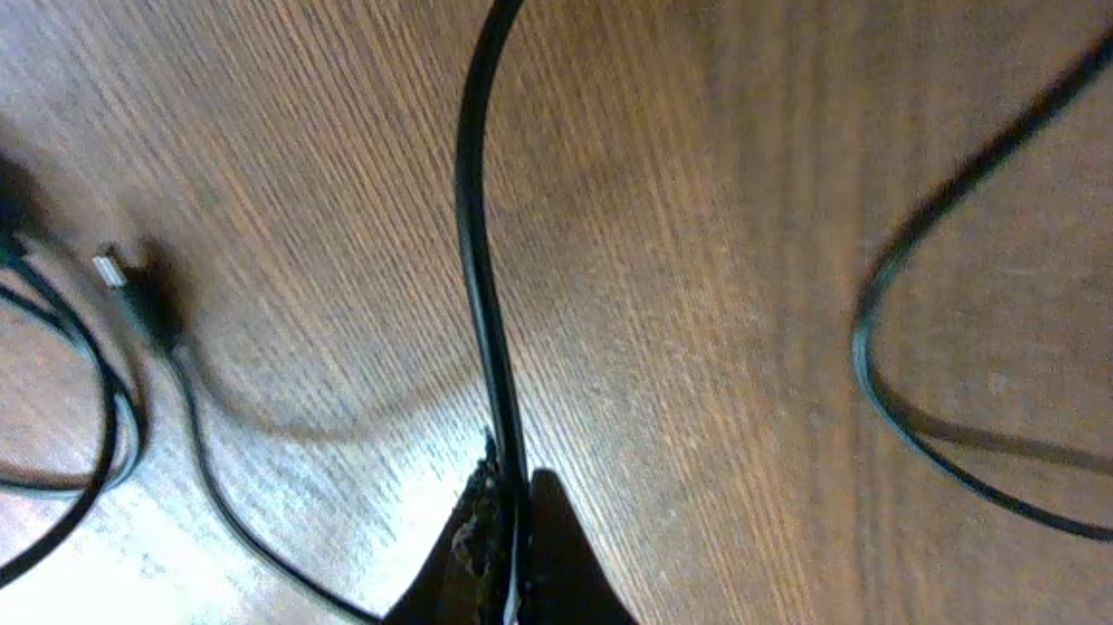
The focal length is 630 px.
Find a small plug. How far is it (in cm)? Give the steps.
Pixel: (131, 281)
Edges: (108, 244), (174, 343)
Size in the image = sqrt((174 - 108)^2 + (343 - 244)^2) = 119 px
Real size: about 2.7 cm
Distance from the camera = focal length * real size / size in the image = 630 * 2.7 / 119 = 14.3 cm
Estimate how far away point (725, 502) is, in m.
0.166
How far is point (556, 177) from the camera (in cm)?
12.8
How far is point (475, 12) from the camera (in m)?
0.114
